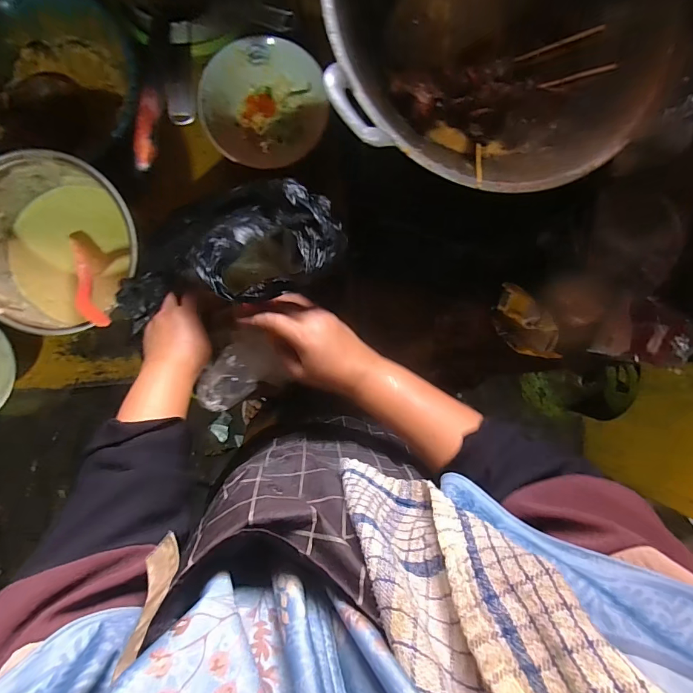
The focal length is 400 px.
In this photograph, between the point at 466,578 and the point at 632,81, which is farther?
the point at 632,81

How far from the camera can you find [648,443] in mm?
1025

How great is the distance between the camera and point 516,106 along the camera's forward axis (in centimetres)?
46.1

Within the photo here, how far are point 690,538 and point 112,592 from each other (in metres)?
1.740

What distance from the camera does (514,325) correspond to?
0.623 metres

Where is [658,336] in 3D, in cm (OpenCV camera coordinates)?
(50.3, -1.4, 65.5)

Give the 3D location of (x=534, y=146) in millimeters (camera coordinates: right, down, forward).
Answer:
(217, -229, 479)

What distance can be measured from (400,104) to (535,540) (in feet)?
1.450

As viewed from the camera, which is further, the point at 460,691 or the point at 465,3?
the point at 465,3

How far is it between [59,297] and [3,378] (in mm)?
133

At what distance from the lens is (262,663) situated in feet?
0.599

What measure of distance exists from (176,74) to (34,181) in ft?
0.733

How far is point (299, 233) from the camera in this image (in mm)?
379

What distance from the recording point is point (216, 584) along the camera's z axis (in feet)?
0.647

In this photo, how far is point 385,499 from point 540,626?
0.132 meters

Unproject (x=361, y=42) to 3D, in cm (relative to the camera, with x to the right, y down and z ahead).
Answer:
(1.6, -32.4, 44.8)

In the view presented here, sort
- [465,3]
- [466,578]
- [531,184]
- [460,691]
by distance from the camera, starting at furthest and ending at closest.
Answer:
[465,3]
[531,184]
[466,578]
[460,691]

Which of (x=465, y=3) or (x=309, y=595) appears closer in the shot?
(x=309, y=595)

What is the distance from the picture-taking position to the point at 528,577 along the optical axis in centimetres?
16.2

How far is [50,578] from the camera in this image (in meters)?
0.269

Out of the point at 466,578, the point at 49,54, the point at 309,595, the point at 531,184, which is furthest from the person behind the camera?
the point at 49,54

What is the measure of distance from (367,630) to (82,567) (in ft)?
0.760

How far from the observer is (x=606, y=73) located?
46.0cm
